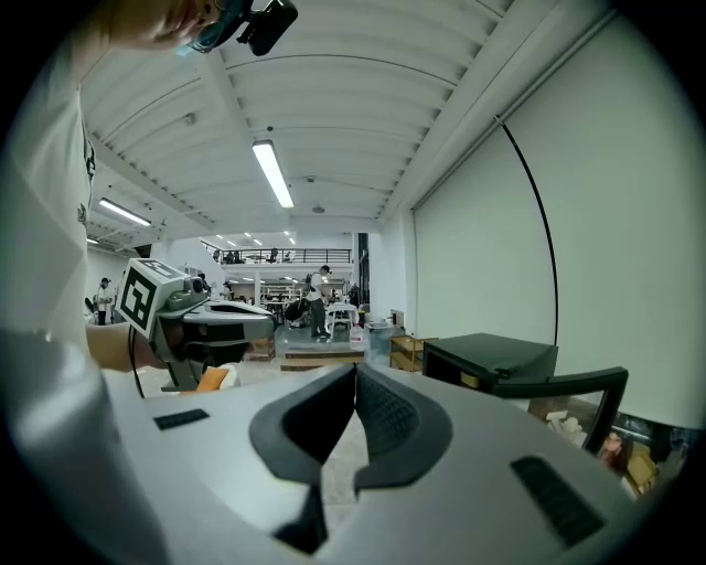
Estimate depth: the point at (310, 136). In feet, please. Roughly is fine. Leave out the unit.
5

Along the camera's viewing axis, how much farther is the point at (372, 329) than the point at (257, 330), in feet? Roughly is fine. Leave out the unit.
7

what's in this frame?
A fisheye view over a grey gripper with black jaws in a large white workshop, with a person holding a second gripper on the left, a dark box-shaped appliance with its door open on the right, and people in the background.

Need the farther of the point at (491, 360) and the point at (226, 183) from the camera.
point at (226, 183)

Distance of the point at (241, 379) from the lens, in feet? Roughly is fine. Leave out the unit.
7

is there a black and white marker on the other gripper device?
Yes, there's a black and white square marker on the white block attached to it.

